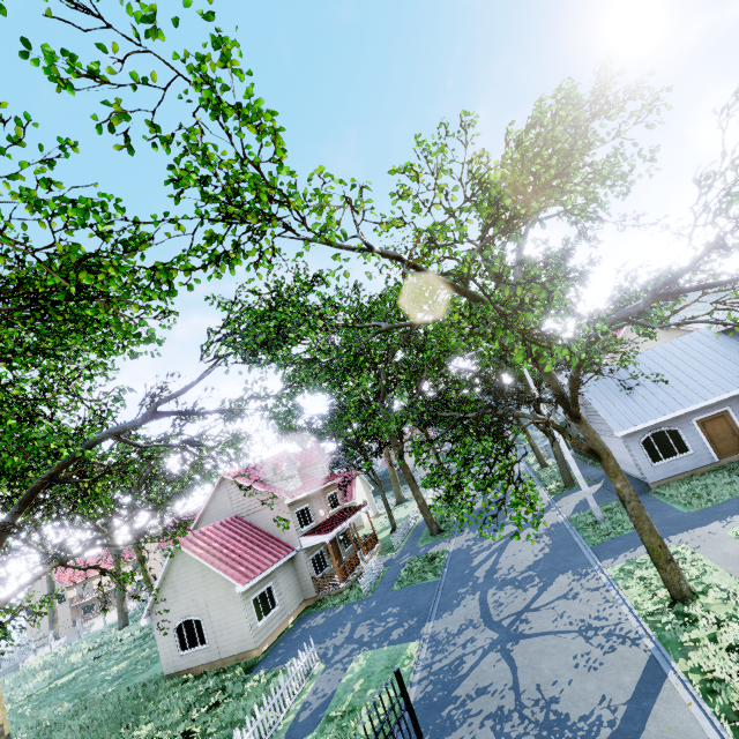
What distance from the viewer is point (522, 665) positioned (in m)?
10.5

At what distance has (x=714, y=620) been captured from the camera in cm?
923

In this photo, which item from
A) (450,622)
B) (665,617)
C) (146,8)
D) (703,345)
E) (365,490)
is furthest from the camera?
(365,490)

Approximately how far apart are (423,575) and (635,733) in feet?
44.1

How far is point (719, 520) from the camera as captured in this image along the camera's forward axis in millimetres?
13586

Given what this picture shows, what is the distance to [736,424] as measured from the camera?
18.3 meters

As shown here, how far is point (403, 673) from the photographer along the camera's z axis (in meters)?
12.4

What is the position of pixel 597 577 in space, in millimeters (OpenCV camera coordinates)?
(8269, 7558, 13398)

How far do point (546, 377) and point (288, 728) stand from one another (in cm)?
1396

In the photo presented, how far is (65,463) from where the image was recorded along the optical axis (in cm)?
926

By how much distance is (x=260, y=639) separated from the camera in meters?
18.5

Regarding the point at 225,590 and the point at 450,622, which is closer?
the point at 450,622

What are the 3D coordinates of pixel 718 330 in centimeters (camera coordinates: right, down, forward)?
(1944, -215, 2056)

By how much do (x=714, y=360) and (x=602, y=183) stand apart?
17343 millimetres

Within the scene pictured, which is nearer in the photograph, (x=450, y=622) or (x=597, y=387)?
(x=450, y=622)

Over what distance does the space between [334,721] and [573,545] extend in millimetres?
12027

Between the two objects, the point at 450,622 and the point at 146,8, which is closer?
the point at 146,8

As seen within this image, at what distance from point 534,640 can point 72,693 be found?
101 ft

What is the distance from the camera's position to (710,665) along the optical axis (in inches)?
314

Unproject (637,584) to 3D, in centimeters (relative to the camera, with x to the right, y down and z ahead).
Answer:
(871, 698, 1198)

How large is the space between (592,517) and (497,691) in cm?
1152

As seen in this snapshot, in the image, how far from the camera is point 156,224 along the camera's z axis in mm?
5086

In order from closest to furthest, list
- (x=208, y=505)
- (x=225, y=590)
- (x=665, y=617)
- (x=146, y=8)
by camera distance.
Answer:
(x=146, y=8)
(x=665, y=617)
(x=225, y=590)
(x=208, y=505)
